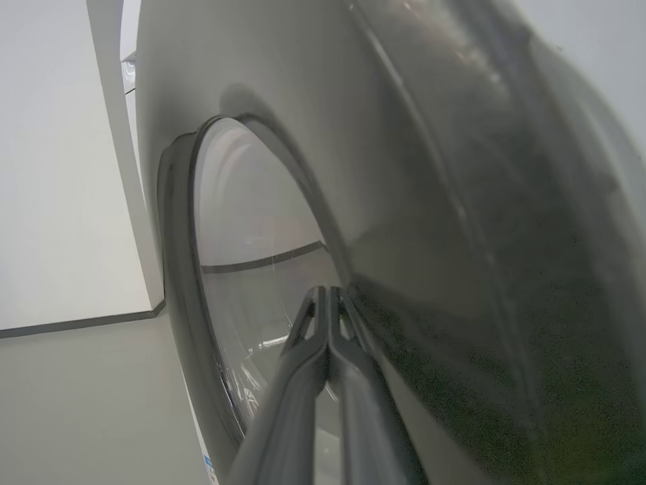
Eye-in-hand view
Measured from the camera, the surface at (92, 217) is 45.4 inches away.
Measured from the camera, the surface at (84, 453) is 26.9 inches away.
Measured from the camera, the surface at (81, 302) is 48.5 inches away.
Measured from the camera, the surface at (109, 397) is 34.3 inches away.
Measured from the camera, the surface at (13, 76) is 38.9 inches away.
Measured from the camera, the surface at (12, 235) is 44.0 inches away.
